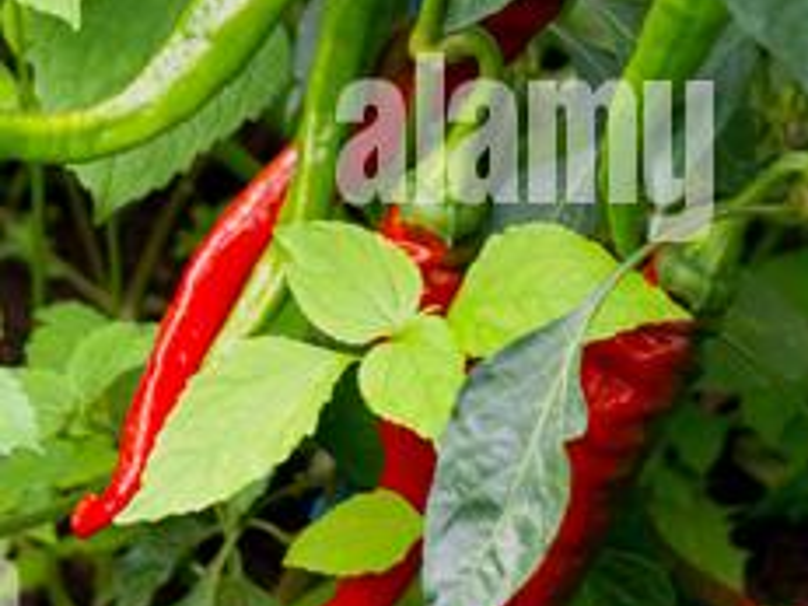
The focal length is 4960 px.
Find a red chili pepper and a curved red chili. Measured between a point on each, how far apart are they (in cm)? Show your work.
Red chili pepper: at (348, 597), depth ≈ 141.0 cm
Curved red chili: at (190, 334), depth ≈ 140.3 cm
Gap across the image ≈ 8.7 cm
Depth gap = 141.0 - 140.3 = 0.7 cm
Distance = sqrt(gap across the image^2 + depth gap^2) = sqrt(8.7^2 + 0.7^2) = 8.7 cm
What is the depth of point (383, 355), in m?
1.278
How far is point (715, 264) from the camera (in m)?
1.315
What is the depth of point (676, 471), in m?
1.681
